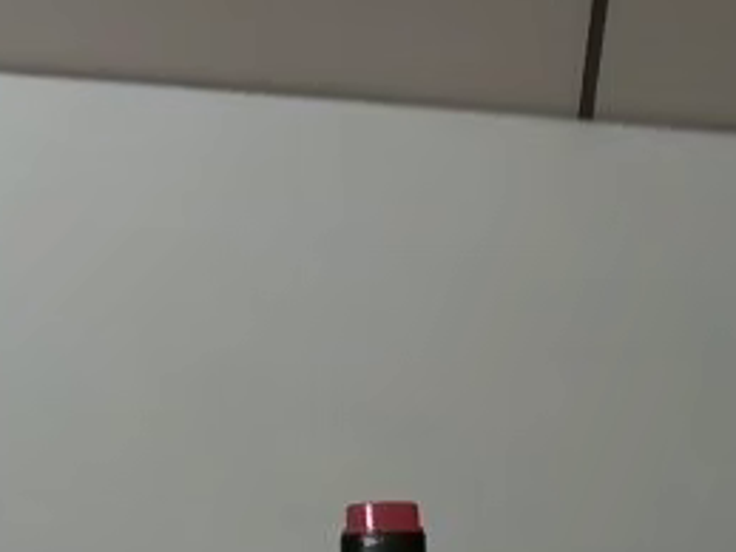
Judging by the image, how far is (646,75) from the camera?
33.7 cm

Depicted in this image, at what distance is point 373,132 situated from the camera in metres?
0.36

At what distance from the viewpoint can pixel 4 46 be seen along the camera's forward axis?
37.6cm

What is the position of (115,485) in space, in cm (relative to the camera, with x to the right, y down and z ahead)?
(-6.6, 5.5, 29.0)

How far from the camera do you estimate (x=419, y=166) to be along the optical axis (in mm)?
350

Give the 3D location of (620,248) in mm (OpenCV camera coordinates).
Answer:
(74, -8, 327)

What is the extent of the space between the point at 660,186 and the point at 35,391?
192 mm

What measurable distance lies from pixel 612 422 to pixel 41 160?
0.20m

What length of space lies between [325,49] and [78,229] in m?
0.09

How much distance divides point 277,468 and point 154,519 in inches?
1.33

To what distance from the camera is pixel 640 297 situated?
317 millimetres

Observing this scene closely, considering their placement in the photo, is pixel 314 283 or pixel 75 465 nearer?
pixel 75 465

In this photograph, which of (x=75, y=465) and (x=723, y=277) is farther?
(x=723, y=277)

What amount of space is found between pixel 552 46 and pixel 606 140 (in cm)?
3.6

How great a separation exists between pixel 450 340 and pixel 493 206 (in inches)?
1.93

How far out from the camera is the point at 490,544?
0.909 feet

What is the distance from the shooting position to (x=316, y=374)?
1.009 ft

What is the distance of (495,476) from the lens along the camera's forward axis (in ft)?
0.94

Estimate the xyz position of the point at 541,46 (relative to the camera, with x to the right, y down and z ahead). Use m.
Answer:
(0.052, -0.068, 0.336)

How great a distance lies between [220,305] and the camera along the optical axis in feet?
1.06
